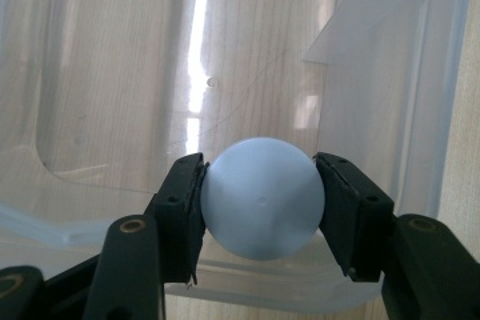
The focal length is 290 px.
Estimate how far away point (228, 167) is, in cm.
8.7
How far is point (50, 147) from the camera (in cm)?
18.3
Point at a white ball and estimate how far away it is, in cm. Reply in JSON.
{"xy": [263, 190], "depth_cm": 8.4}
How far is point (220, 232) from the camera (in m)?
0.087
